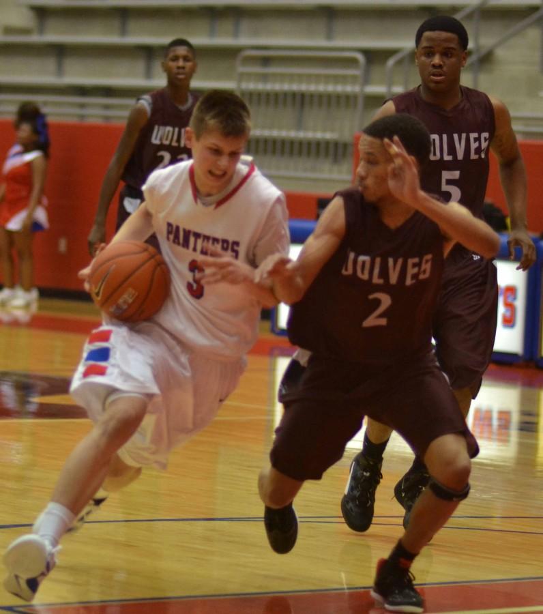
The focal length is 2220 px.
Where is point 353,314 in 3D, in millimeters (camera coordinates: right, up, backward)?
(252, -24, -6860)

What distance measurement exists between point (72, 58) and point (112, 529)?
72.3 ft

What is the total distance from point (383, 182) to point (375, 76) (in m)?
18.3

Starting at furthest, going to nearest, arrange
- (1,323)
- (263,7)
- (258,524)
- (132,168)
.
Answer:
(263,7)
(1,323)
(132,168)
(258,524)

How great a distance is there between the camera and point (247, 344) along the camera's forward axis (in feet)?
23.7

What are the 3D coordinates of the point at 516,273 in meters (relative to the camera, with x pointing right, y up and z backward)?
(1.99, 0.27, -18.03)

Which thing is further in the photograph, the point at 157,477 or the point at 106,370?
the point at 157,477

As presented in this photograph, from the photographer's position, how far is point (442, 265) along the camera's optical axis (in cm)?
696

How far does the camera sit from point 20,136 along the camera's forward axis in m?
23.9

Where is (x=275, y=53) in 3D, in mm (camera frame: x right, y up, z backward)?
(40, 2714, -23772)

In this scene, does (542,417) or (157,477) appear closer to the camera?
(157,477)

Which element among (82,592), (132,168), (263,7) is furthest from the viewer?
(263,7)

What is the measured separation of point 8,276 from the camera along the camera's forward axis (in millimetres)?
24547

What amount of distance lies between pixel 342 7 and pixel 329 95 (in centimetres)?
241

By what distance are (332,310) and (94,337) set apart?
2.44 ft

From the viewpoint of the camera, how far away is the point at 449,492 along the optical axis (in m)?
6.51

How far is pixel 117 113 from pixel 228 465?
14.9 meters

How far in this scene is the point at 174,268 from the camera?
720 cm

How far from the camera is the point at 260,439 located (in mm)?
11637

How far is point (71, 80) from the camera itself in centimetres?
2835

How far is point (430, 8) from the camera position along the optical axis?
2442cm

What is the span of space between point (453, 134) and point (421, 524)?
2616 mm

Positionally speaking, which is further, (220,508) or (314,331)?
(220,508)
